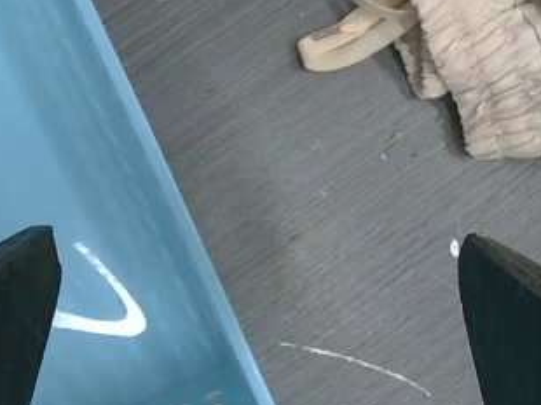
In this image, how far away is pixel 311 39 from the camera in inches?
12.30

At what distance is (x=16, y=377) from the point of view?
125 millimetres

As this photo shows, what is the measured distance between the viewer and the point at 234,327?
241 millimetres

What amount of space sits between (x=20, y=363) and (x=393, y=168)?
23.4 centimetres

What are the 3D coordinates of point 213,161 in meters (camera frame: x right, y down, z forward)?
(-0.026, -0.019, 0.320)

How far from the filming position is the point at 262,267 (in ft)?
1.07

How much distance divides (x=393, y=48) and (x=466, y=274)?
204 millimetres

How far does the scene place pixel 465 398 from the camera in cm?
34.0

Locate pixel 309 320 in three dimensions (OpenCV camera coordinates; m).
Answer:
(0.019, 0.056, 0.329)

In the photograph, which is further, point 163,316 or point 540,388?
point 163,316

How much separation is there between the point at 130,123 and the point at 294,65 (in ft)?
0.37

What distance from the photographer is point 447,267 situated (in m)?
0.34

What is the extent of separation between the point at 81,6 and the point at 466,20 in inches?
6.41

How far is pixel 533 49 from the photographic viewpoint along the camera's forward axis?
0.29 meters

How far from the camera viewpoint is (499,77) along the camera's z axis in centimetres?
30.2

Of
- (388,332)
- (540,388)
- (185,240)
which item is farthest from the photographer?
(388,332)

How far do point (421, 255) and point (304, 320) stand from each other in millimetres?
65

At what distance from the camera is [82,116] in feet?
1.01

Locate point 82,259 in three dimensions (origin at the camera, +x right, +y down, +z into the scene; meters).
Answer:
(-0.085, 0.026, 0.312)

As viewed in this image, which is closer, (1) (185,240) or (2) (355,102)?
(1) (185,240)

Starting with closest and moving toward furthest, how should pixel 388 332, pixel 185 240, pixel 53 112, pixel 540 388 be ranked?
pixel 540 388
pixel 185 240
pixel 53 112
pixel 388 332

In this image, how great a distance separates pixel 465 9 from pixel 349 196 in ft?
0.33

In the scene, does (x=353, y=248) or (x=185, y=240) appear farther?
(x=353, y=248)
